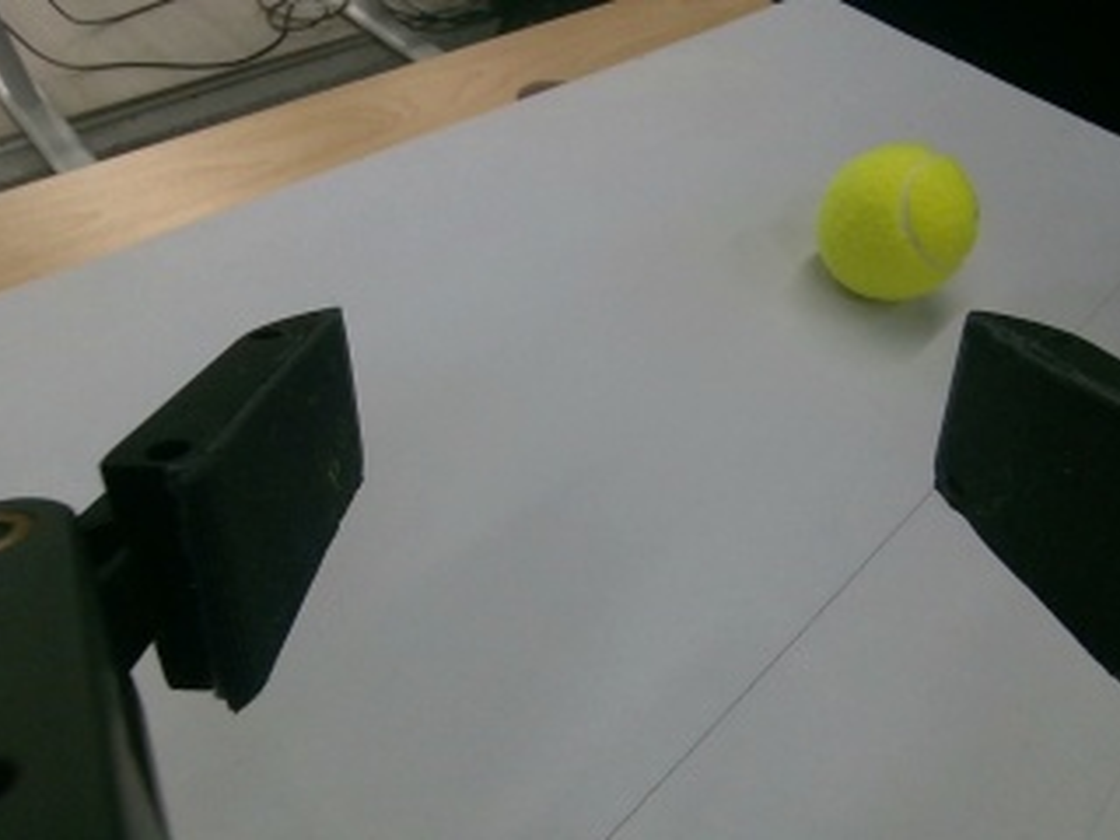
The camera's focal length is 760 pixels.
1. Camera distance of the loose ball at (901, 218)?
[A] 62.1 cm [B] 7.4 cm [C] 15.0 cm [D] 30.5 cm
[D] 30.5 cm
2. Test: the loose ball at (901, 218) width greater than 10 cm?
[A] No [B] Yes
[A] No
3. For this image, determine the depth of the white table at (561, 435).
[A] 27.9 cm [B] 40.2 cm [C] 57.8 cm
[A] 27.9 cm
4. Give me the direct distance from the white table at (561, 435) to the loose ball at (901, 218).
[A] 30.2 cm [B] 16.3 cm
[B] 16.3 cm
